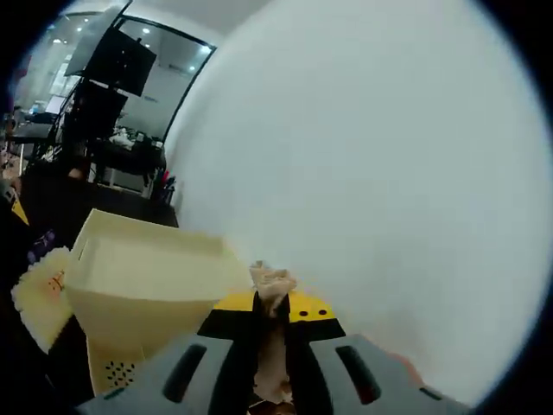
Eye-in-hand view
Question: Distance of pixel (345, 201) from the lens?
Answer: Maybe 151 mm.

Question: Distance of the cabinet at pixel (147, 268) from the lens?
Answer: Maybe 143 mm.

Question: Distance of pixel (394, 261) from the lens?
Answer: Maybe 108 mm.

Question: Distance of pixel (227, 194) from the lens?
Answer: Maybe 312 mm.

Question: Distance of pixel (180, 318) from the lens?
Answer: Maybe 133 mm.

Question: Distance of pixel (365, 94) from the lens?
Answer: Maybe 149 mm.

